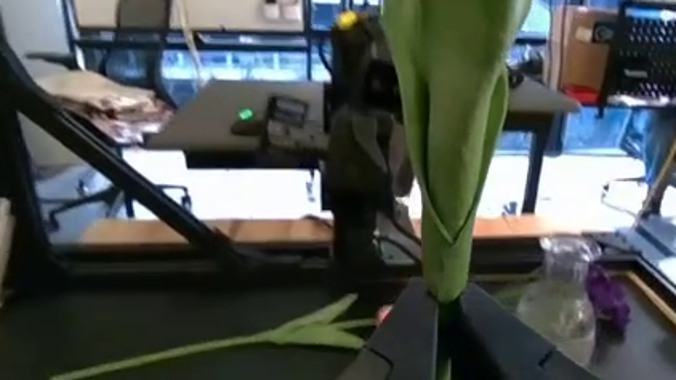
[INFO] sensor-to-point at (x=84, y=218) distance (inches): 104.3
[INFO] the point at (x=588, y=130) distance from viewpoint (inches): 131.0
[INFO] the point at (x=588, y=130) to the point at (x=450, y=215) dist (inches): 144.1
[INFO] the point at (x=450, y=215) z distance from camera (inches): 3.6
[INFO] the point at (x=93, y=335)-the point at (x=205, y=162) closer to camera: point at (x=93, y=335)
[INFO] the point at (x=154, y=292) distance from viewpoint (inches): 23.7
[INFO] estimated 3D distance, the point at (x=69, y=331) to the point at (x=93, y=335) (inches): 1.1
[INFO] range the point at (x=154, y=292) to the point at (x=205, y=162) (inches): 15.2
